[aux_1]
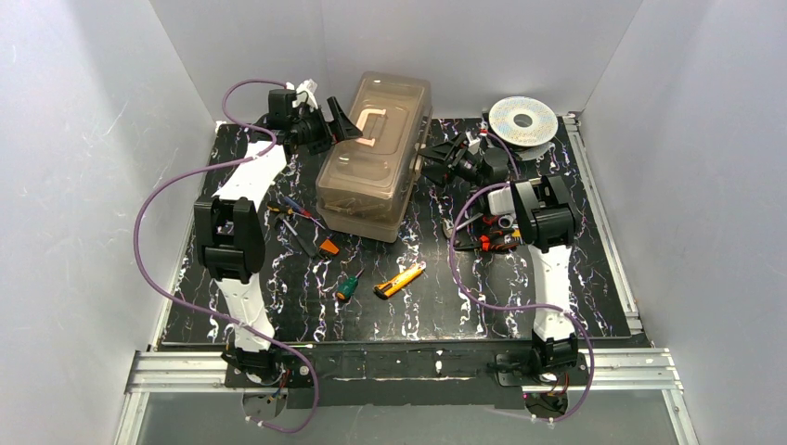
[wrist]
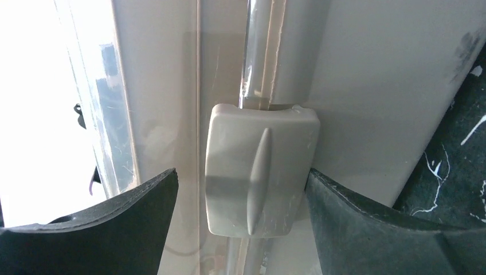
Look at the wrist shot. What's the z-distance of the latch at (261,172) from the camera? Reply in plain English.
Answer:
The latch at (261,172) sits 127 mm from the camera.
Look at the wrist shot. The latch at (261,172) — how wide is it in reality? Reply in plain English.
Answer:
The span of the latch at (261,172) from edge to edge is 54 mm.
